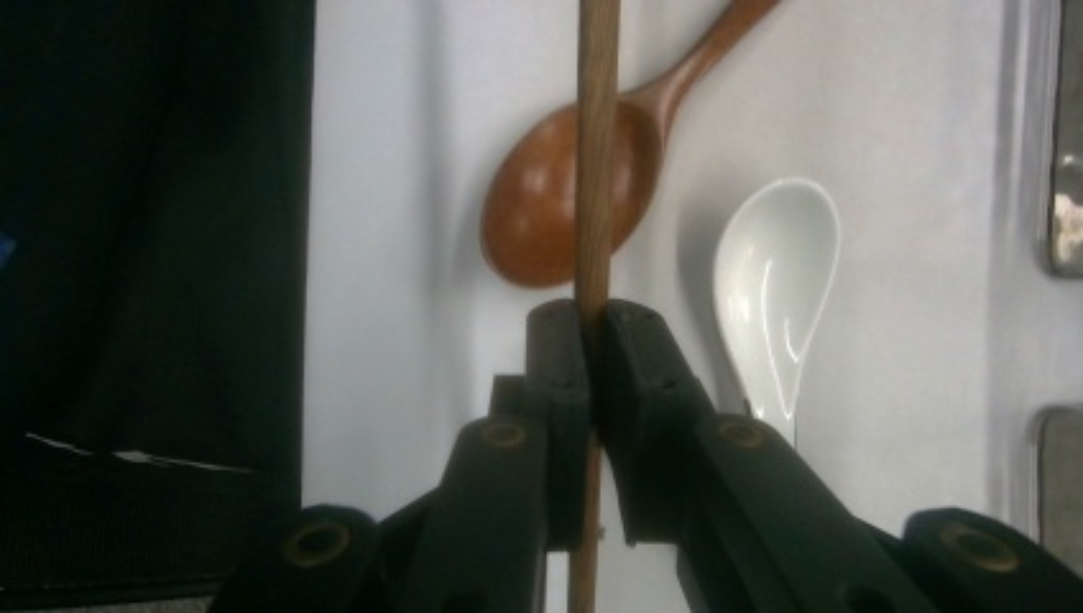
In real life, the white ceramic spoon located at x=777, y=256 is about 64 millimeters long.
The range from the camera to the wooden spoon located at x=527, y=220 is 145 millimeters.
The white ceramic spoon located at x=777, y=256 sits 169 millimeters from the camera.
